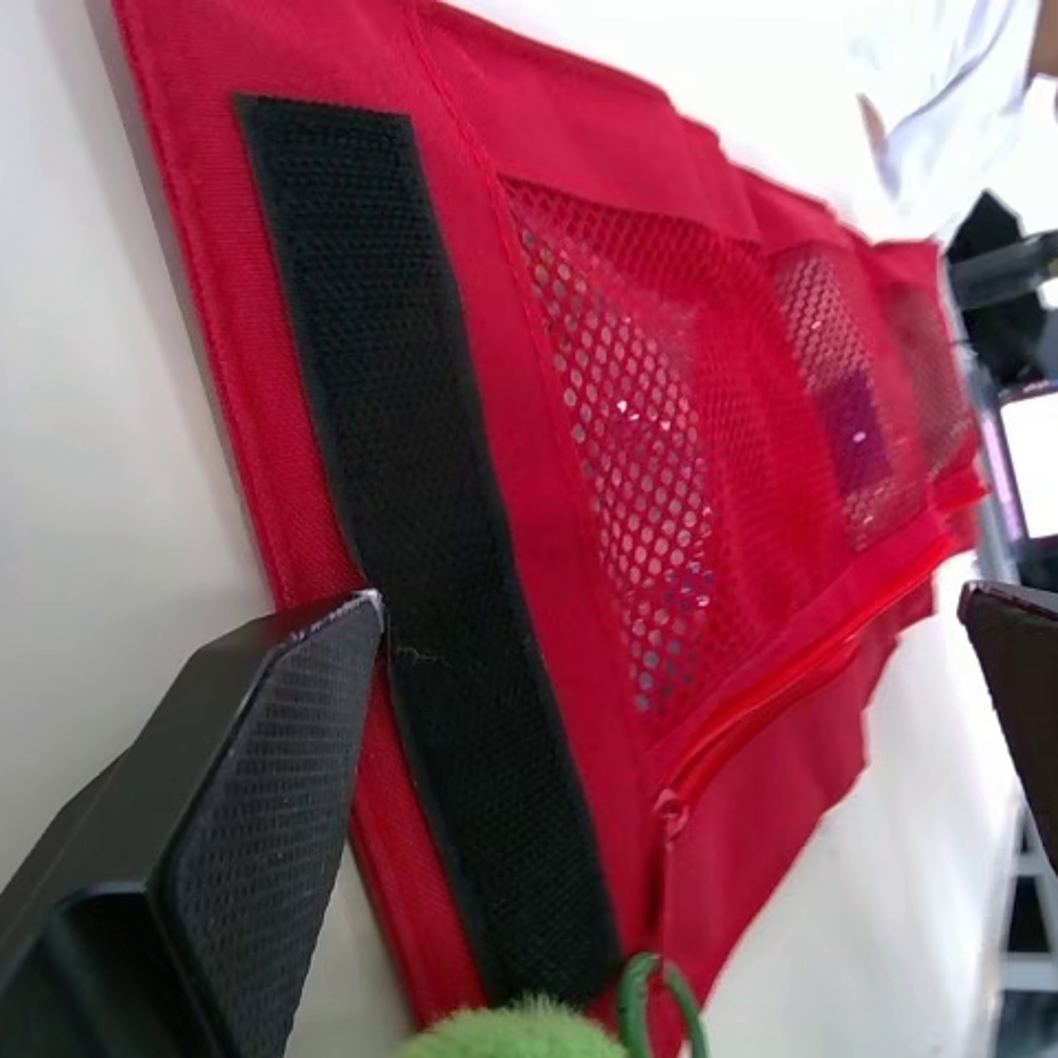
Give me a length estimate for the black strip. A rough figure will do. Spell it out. eleven centimetres
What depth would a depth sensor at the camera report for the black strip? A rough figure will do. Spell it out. eleven centimetres
